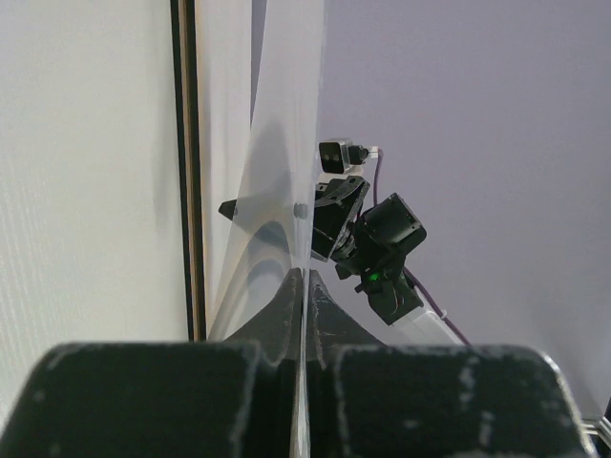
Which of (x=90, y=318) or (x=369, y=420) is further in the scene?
(x=90, y=318)

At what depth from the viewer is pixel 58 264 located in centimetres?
21.1

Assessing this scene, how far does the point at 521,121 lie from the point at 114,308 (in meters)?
0.818

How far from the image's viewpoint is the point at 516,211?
82.5cm

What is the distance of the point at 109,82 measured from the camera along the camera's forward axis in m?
0.247

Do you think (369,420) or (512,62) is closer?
(369,420)

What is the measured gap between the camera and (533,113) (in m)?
0.762

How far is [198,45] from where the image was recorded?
389mm

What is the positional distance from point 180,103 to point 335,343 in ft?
1.121

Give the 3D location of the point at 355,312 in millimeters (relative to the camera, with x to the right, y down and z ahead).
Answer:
(115, 198, 917)

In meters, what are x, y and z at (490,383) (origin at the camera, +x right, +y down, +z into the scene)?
(0.016, 0.013, 0.032)

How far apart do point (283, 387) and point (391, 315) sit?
0.486m

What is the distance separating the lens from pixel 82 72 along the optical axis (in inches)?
8.66

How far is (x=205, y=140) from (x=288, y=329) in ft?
1.296

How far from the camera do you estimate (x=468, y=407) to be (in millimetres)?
31

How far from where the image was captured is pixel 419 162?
0.804 m

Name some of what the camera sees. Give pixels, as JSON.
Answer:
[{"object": "thin clear pane", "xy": [282, 143]}]
